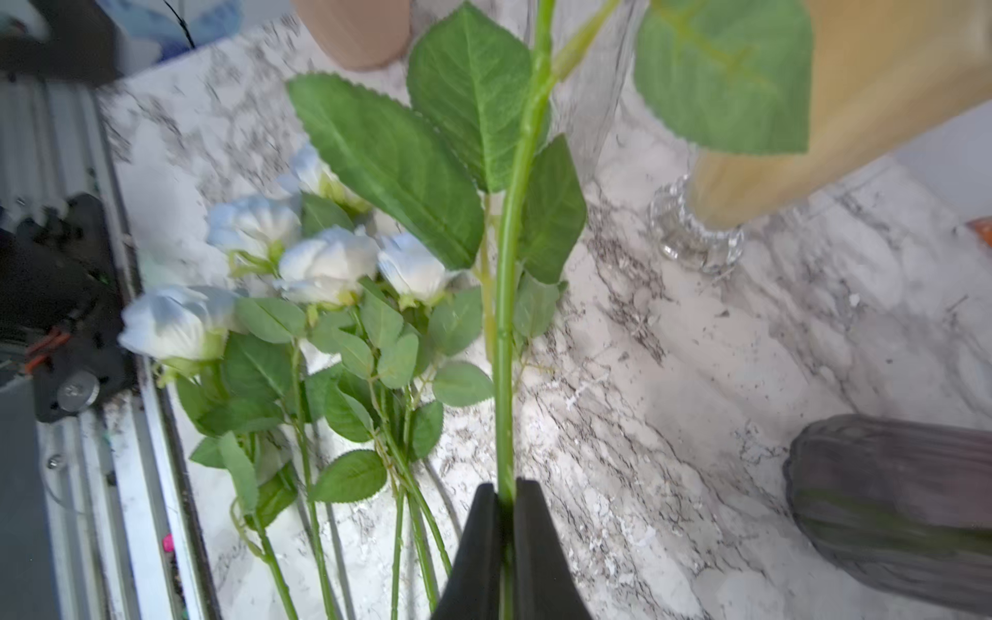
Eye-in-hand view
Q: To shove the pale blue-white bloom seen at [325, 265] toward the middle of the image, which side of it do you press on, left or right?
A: left
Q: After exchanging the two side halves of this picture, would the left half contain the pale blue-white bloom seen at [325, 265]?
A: no
